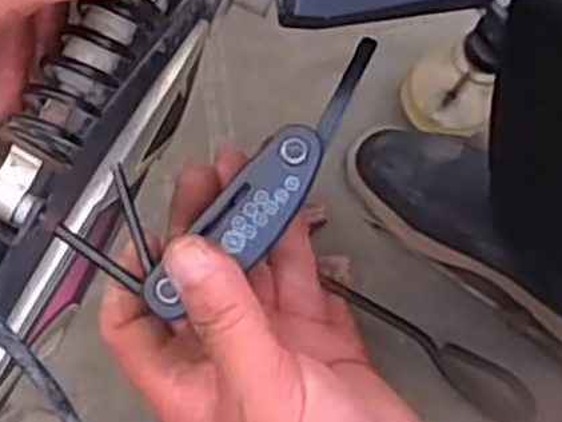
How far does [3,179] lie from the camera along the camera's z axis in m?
0.34

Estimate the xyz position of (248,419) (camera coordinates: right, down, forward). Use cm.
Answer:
(-1.3, 6.8, 30.2)

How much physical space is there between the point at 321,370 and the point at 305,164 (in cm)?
7.3

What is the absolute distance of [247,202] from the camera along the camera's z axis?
0.33 metres

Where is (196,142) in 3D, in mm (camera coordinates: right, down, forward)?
(-81, -64, 832)

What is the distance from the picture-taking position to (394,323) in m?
0.77

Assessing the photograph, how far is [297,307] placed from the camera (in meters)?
0.37

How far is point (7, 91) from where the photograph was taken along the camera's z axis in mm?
348

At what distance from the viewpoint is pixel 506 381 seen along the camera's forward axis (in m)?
0.79

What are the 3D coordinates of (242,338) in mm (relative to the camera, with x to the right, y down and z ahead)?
(-15, 43, 306)

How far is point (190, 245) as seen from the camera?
311mm

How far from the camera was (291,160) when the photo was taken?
33.1cm

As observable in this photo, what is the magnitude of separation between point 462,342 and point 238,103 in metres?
0.28

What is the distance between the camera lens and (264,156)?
331 millimetres
